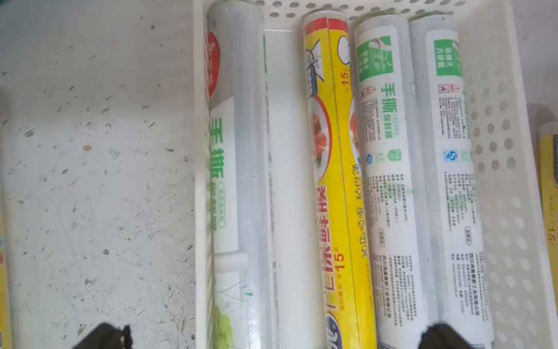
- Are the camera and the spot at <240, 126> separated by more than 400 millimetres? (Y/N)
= N.
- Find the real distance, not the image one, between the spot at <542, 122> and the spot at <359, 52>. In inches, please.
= 8.6
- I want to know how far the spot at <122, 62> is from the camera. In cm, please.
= 29.0
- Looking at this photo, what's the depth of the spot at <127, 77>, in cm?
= 29.0
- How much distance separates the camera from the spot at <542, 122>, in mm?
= 362
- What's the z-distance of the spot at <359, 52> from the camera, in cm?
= 30.3
